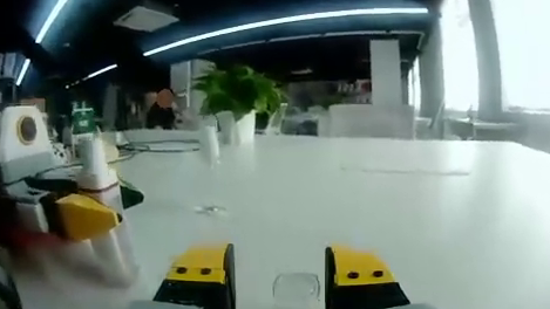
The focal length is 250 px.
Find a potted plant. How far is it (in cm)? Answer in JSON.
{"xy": [237, 93], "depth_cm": 89.1}
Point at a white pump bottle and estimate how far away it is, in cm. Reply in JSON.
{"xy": [113, 255], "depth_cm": 13.3}
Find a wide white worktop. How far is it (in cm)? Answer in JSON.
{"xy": [466, 215], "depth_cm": 25.1}
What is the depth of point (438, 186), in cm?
38.4
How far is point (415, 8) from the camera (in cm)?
340.6
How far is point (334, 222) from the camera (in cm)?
28.1
